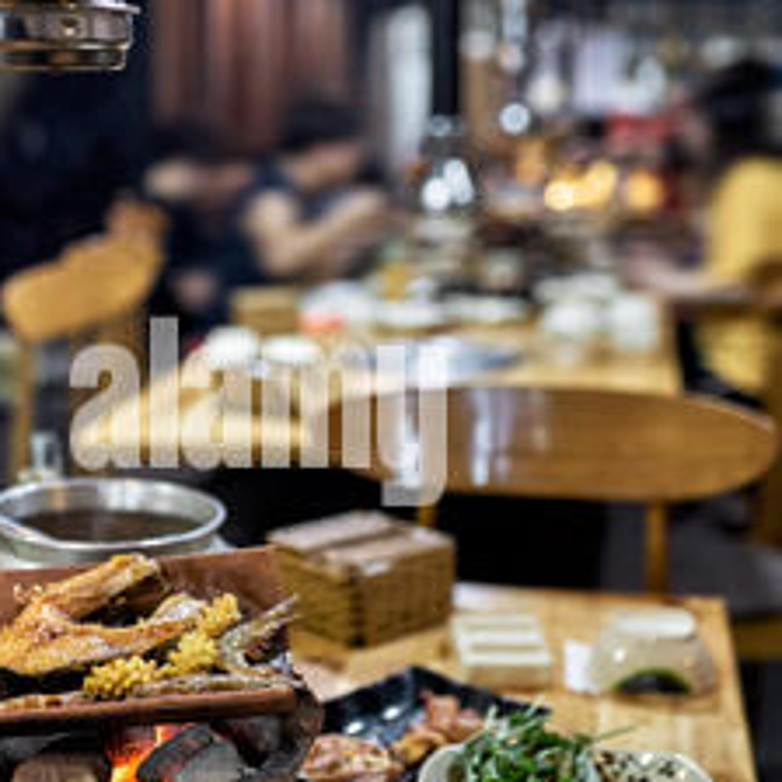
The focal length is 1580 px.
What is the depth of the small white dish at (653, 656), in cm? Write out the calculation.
Opposite edges: (593, 660), (712, 661)
Real size ≈ 14.8 cm
Apparent size = √((712 − 593)² + (661 − 660)²) = 119 px
Distance = focal length × real size ÷ apparent size = 1580 × 14.8 ÷ 119 = 196.5 cm
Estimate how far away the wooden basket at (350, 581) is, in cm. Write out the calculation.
Opposite edges: (269, 550), (455, 551)
Real size ≈ 25.1 cm
Apparent size = √((455 − 269)² + (551 − 550)²) = 186 px
Distance = focal length × real size ÷ apparent size = 1580 × 25.1 ÷ 186 = 213.2 cm
